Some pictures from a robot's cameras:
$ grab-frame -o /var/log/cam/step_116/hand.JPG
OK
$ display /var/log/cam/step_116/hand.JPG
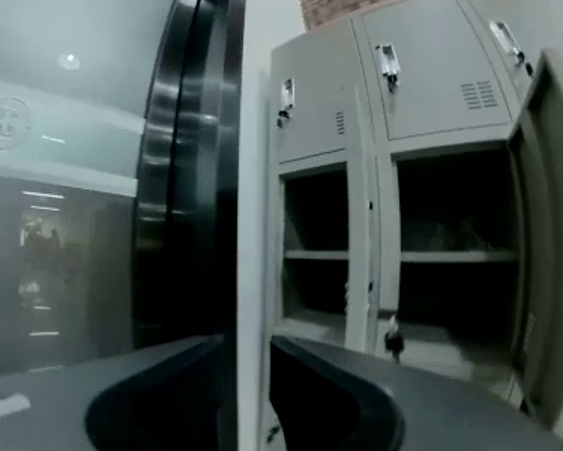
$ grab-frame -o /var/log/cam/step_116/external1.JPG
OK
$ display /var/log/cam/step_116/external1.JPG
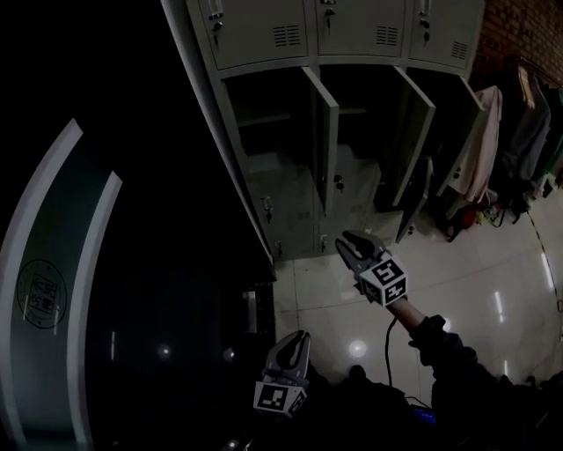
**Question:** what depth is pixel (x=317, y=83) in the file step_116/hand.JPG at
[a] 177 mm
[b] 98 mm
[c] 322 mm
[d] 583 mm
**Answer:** d

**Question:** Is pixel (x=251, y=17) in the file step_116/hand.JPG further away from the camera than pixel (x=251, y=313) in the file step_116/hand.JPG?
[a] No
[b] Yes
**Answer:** b

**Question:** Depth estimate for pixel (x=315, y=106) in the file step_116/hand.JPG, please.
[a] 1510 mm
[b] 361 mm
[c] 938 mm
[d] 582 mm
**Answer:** d

